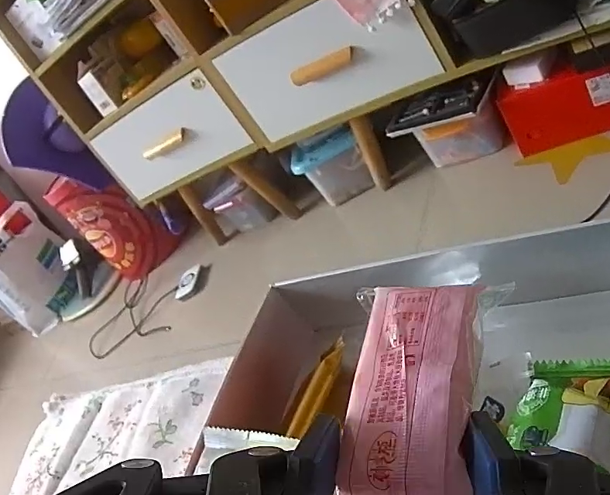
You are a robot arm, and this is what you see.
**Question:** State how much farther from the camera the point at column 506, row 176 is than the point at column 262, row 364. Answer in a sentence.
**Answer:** Seen from the camera, the point at column 506, row 176 lies further off than the point at column 262, row 364 by about 601 mm.

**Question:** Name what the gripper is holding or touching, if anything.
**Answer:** The gripper is holding a pink packet with a clear wrapper and printed text.

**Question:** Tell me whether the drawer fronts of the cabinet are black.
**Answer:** No, the drawer fronts are white.

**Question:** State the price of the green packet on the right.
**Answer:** I can't tell the price of the green packet from this photo.

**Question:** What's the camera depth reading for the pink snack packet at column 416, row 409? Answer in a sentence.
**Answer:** The camera sees the pink snack packet at column 416, row 409 at a depth of 126 mm.

